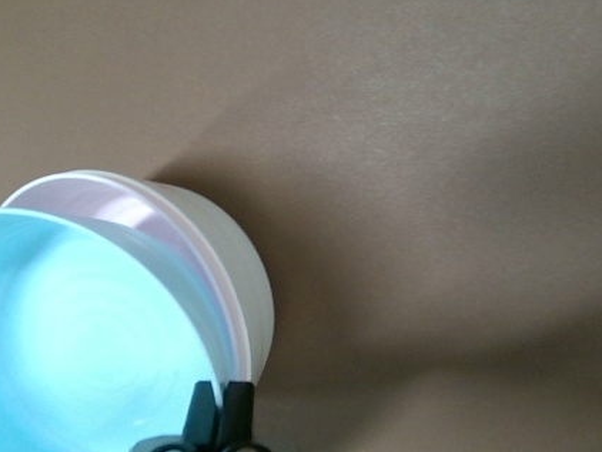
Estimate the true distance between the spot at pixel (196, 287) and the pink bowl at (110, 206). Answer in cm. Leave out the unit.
7.9
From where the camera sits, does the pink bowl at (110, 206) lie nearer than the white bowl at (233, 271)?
No.
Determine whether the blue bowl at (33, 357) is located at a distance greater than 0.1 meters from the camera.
Yes.
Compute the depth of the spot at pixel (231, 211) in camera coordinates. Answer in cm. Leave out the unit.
22.3
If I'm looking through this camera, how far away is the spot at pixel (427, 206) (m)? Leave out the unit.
0.192
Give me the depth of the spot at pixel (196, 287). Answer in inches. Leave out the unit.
6.5
